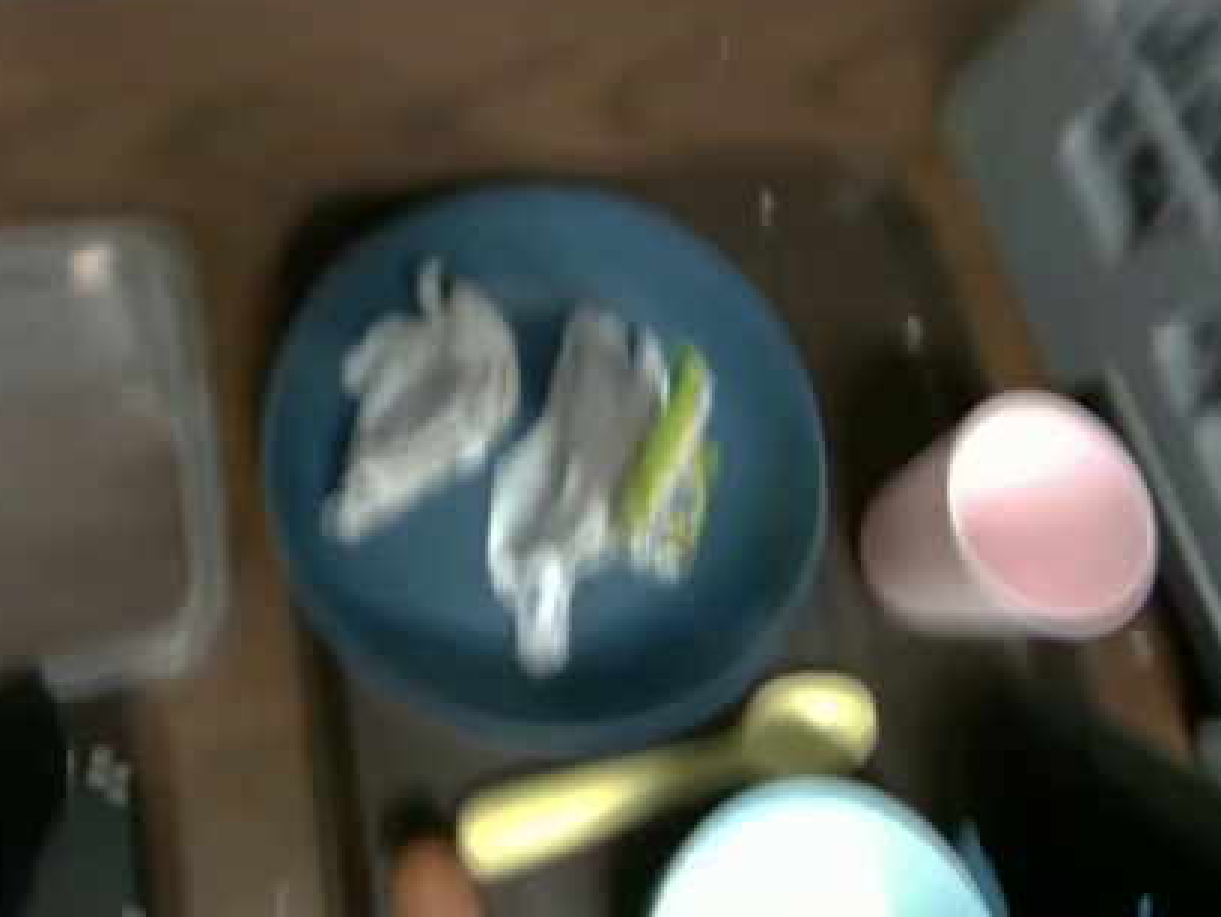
Operator: distance from camera to the blue plate seen at (558, 245)? No need to be exact. Answer in a sentence.
Robot: Relative to the camera, the blue plate seen at (558, 245) sits at a depth of 15 inches.
Operator: width of the blue plate seen at (558, 245)? No need to be exact. Answer in a sentence.
Robot: The blue plate seen at (558, 245) measures 8 inches across.
Operator: what depth is the light blue bowl seen at (817, 847) at
No need to be exact. Answer in a sentence.
Robot: Seen from the camera, the light blue bowl seen at (817, 847) lies at a depth of 13 inches.
Operator: Based on this photo, what's the distance between the blue plate seen at (558, 245) and the yellow spoon seen at (546, 814)? No need to be exact. Answer in a sentence.
Robot: As the crow flies, the blue plate seen at (558, 245) to the yellow spoon seen at (546, 814) is 8 inches.
Operator: Guess how far the yellow spoon seen at (546, 814) is from the lens. No need to be exact. Answer in a sentence.
Robot: Looking through the camera, the yellow spoon seen at (546, 814) is about 13 inches away.
